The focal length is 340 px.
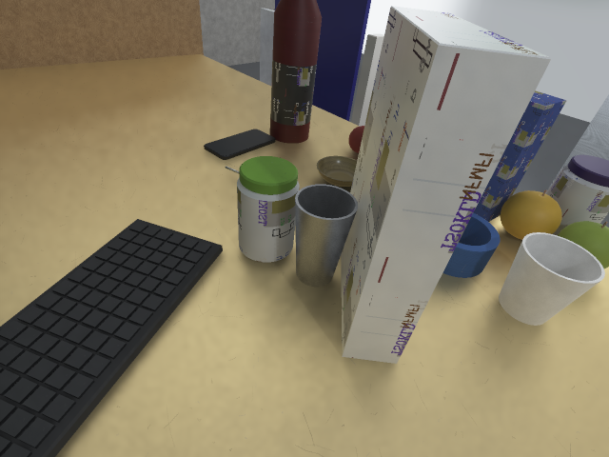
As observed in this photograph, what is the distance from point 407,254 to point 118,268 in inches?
12.57

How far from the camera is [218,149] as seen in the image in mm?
655

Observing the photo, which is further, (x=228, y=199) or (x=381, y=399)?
(x=228, y=199)

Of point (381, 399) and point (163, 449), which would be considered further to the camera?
point (381, 399)

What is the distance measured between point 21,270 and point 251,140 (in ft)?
1.465

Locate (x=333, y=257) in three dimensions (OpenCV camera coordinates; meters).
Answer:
(0.033, 0.033, 0.383)

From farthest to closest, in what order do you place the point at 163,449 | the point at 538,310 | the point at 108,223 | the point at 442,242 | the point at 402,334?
1. the point at 108,223
2. the point at 538,310
3. the point at 402,334
4. the point at 163,449
5. the point at 442,242

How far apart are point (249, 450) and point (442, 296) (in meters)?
0.281

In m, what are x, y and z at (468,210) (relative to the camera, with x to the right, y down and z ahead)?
(0.110, -0.012, 0.225)

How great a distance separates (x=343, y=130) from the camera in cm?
81.4

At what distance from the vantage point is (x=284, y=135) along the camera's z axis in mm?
720

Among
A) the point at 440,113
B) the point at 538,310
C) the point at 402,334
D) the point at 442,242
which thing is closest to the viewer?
the point at 440,113

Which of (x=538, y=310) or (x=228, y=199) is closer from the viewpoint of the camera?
(x=538, y=310)

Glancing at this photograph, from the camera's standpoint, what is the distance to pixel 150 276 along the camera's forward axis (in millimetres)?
383

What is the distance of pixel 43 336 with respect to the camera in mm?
312

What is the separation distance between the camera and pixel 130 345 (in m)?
0.317

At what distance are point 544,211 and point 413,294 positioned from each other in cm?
33.9

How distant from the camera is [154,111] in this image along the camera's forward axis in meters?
0.791

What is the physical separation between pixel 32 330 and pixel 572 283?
528 mm

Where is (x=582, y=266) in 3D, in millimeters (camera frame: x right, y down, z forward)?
(316, 43, 382)

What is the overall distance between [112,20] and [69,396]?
3.753 ft

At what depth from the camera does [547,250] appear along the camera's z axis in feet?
1.337

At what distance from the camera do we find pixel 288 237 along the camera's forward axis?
0.425 m
